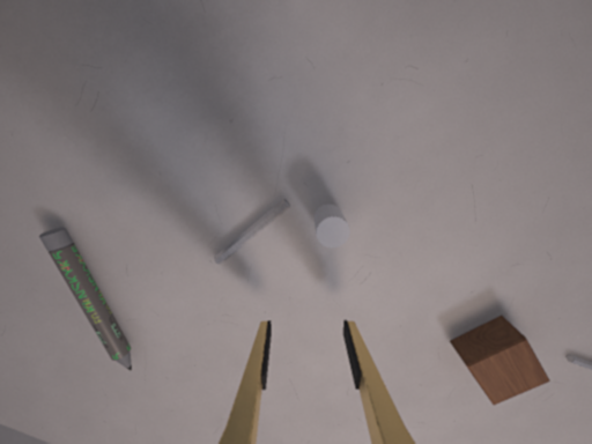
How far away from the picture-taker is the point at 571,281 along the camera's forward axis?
0.533 feet

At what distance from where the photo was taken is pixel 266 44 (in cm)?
12.3

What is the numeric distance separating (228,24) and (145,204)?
0.101m

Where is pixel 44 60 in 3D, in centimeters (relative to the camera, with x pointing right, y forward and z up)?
(-12.1, 12.6, 7.7)

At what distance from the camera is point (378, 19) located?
11.9 cm

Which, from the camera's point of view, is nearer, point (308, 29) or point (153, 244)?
point (308, 29)

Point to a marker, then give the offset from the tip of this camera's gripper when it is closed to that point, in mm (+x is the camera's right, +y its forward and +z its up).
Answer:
(87,294), offset (-132, 8, 16)

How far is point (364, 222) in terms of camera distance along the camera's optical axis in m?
0.151

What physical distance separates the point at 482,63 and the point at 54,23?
0.200 meters

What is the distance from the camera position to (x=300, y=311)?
173 mm

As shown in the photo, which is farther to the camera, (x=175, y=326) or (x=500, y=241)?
(x=175, y=326)

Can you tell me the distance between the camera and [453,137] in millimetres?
135

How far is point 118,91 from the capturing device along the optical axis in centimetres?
13.0

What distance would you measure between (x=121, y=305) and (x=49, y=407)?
0.409 feet

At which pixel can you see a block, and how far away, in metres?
(500, 360), 0.157 metres

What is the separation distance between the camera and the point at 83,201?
0.490 feet

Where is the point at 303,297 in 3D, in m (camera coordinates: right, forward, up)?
(0.005, 0.169, -0.049)

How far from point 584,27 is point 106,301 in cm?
29.5

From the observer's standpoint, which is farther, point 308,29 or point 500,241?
point 500,241
